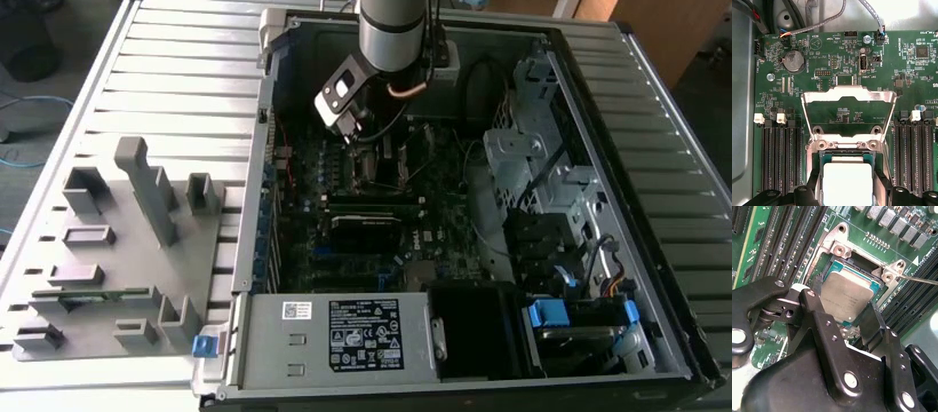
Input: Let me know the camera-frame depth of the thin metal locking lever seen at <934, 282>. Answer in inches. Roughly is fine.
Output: The thin metal locking lever seen at <934, 282> sits about 4 inches away.
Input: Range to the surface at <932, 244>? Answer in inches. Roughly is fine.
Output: Somewhere near 5 inches.
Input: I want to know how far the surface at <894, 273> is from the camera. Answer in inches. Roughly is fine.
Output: About 6 inches from the camera.
